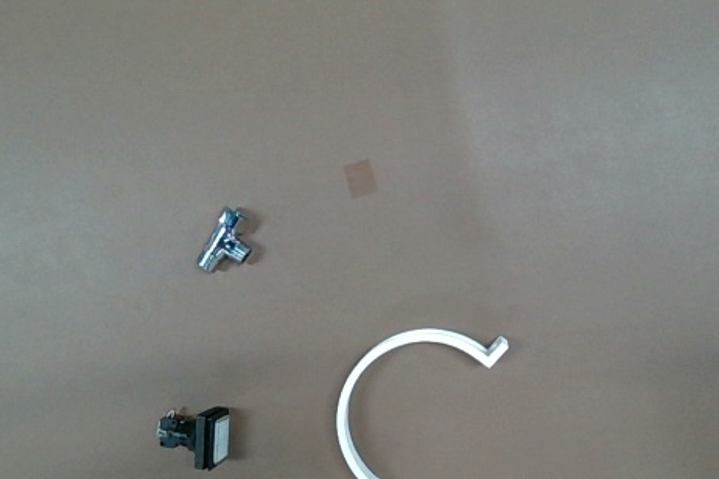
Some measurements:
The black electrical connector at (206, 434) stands 1.3 in high.
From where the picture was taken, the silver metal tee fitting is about 20.6 in away.
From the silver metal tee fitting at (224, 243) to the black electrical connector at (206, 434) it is 6.6 in.
